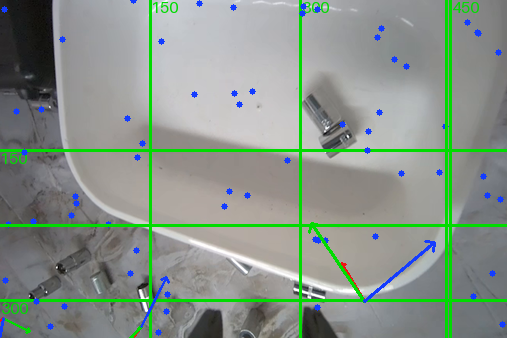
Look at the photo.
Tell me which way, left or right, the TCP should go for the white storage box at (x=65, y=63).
Left.
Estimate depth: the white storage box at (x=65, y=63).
Roughly 172 mm.
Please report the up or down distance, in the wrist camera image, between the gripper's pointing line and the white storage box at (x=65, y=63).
Up by 72 mm.
